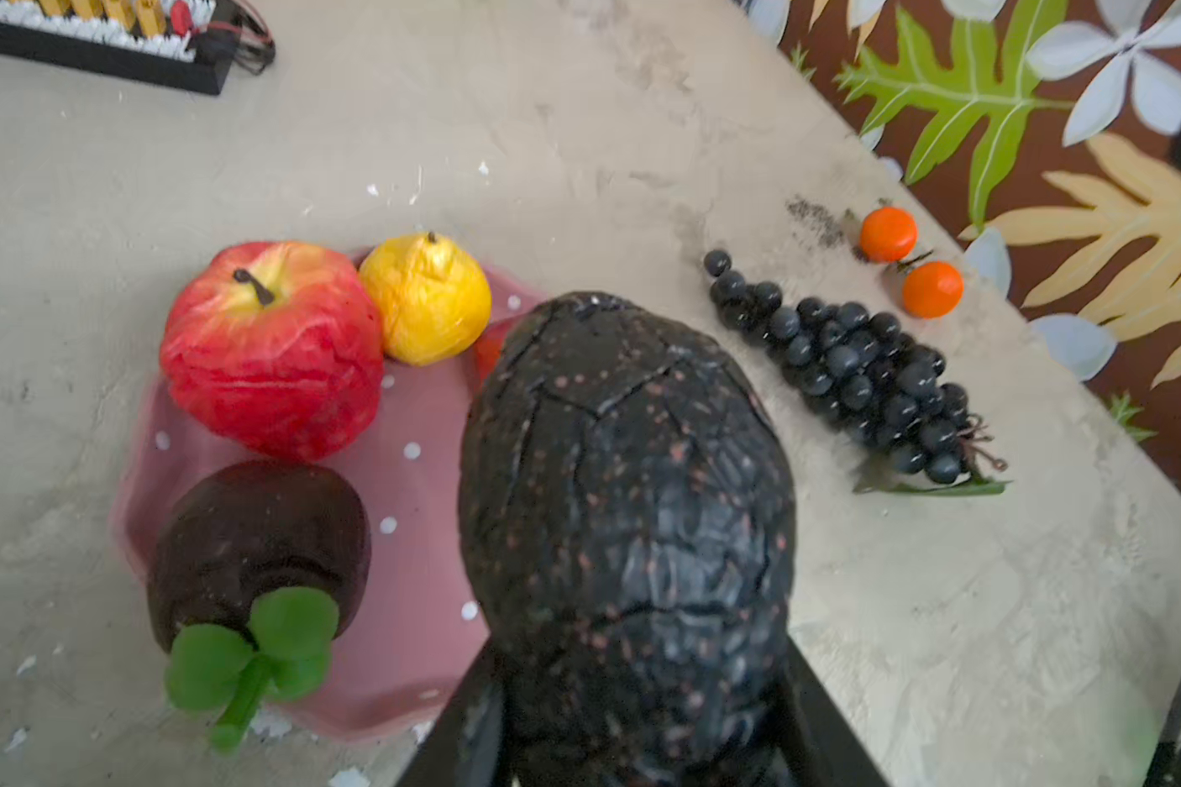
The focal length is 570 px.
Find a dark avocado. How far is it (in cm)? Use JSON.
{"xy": [623, 548], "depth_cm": 6.9}
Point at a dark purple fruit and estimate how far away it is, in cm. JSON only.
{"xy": [257, 539], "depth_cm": 15.9}
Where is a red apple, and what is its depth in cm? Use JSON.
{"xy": [270, 349], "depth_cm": 18.2}
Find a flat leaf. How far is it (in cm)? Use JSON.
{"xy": [946, 486], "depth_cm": 31.9}
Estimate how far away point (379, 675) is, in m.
0.20
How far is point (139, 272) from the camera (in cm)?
25.5
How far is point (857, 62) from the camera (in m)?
0.66
